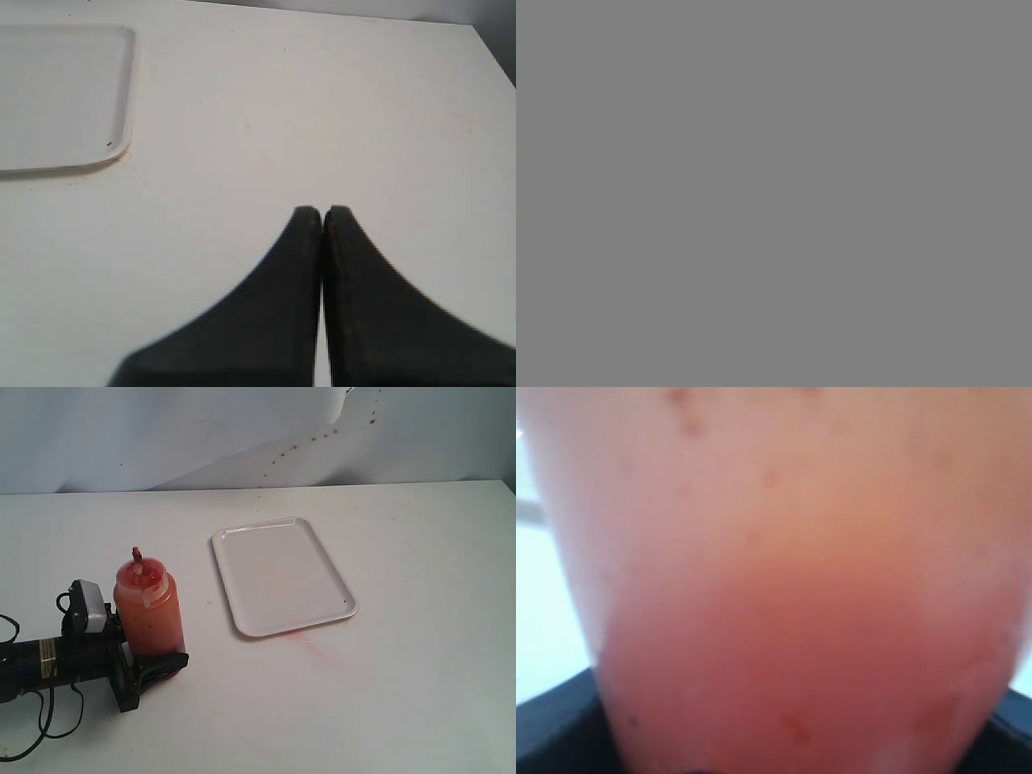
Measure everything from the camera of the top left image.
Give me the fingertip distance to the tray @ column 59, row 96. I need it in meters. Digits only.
0.427
